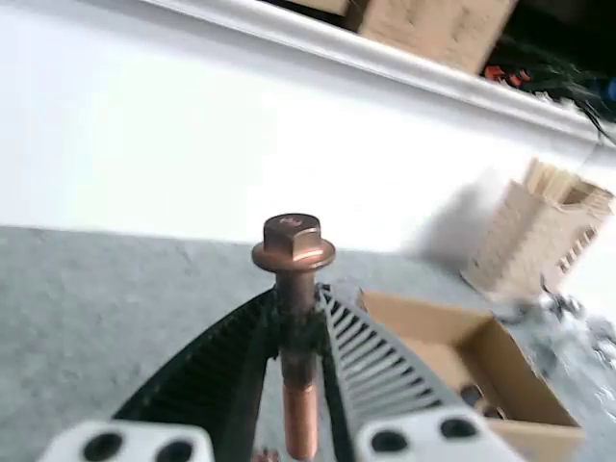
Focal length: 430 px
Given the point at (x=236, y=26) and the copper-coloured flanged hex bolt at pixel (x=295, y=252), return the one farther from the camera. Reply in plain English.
My answer is the point at (x=236, y=26).
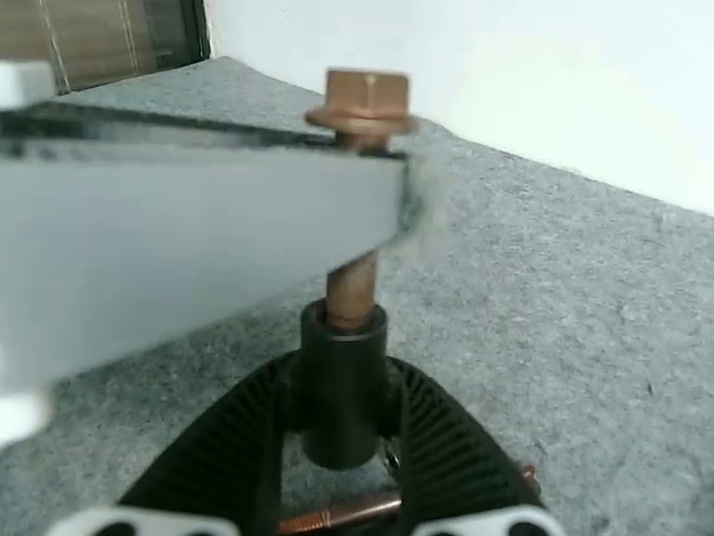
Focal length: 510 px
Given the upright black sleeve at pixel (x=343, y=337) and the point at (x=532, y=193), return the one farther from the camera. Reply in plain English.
My answer is the point at (x=532, y=193).
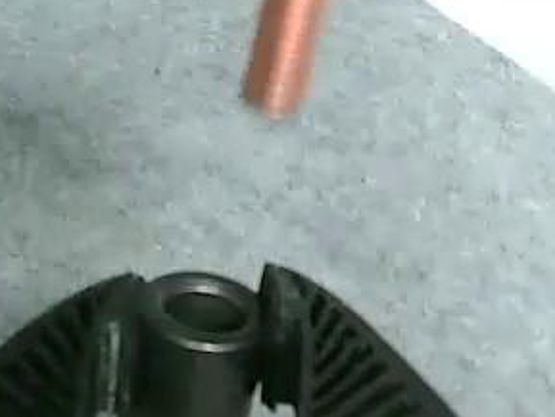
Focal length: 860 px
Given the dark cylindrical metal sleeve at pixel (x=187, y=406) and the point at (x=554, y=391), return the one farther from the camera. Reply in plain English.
My answer is the point at (x=554, y=391).
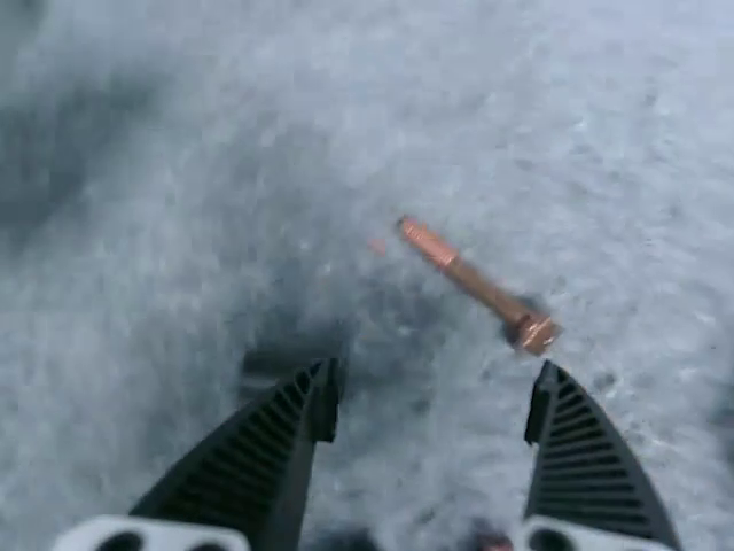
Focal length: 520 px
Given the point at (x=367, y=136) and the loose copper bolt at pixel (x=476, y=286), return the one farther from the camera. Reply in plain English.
My answer is the point at (x=367, y=136).
